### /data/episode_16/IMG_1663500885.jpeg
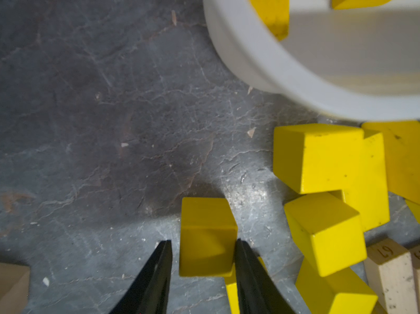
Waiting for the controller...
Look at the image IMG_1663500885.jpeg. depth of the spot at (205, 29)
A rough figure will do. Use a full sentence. The estimated depth of the spot at (205, 29) from the camera is 4 inches.
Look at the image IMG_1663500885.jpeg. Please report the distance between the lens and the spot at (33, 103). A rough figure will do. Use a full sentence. The spot at (33, 103) is at a depth of 3 inches.
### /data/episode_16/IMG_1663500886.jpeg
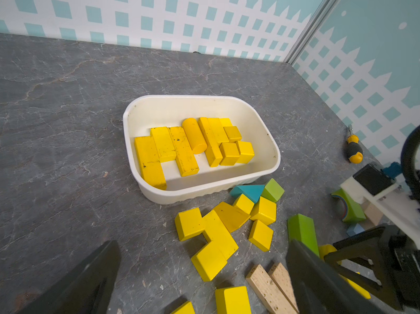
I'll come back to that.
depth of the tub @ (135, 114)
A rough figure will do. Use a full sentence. The estimated depth of the tub @ (135, 114) from the camera is 10 inches.
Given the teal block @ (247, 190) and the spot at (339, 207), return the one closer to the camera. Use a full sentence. Looking at the teal block @ (247, 190) and the spot at (339, 207), what sits nearer the lens is the teal block @ (247, 190).
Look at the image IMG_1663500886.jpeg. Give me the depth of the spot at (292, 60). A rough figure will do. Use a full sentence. Looking through the camera, the spot at (292, 60) is about 30 inches away.
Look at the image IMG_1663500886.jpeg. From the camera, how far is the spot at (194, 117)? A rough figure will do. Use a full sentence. From the look of it, the spot at (194, 117) is 14 inches from the camera.
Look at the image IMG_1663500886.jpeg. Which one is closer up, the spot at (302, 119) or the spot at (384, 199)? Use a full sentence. In the depth comparison of the spot at (302, 119) and the spot at (384, 199), the closer one is the spot at (384, 199).
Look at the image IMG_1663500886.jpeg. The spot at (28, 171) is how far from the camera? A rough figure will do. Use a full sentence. The spot at (28, 171) is at a depth of 9 inches.
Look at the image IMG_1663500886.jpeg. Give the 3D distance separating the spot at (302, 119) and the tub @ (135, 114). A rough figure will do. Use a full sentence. Measured in 3D, the distance from the spot at (302, 119) to the tub @ (135, 114) is 18 inches.
